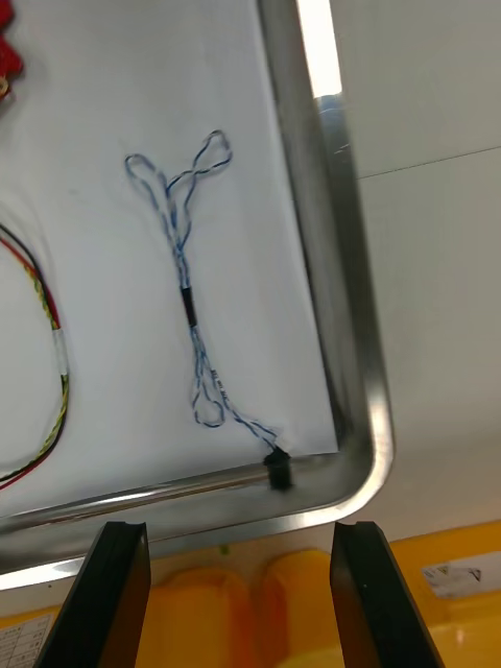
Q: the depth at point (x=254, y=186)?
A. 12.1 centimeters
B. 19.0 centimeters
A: B.
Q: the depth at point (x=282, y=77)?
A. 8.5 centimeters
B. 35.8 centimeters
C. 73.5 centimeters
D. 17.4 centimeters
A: D.
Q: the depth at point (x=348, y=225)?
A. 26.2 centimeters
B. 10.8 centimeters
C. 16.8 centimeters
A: C.
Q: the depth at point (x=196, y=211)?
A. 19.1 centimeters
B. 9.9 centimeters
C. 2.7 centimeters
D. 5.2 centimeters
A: A.
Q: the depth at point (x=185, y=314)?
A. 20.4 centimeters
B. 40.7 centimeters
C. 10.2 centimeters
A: A.
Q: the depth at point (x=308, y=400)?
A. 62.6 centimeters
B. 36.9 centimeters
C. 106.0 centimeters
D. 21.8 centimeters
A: D.
